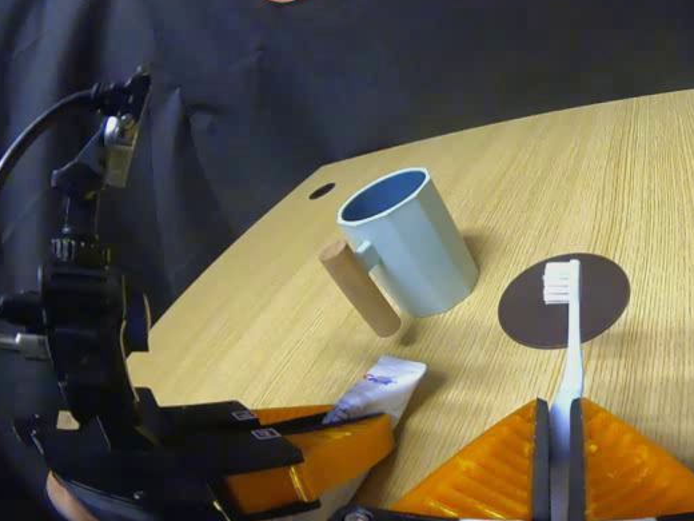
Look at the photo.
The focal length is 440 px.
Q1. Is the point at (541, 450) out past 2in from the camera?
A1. Yep

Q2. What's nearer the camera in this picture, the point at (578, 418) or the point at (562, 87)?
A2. The point at (578, 418)

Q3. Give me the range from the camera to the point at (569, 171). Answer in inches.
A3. Approximately 15.0in

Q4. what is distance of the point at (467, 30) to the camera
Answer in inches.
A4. Approximately 19.8in

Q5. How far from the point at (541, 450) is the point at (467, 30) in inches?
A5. Approximately 23.2in

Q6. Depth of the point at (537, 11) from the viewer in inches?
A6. Approximately 16.7in

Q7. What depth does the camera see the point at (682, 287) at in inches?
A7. Approximately 7.7in

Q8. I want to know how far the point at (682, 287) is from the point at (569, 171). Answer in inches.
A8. Approximately 8.9in

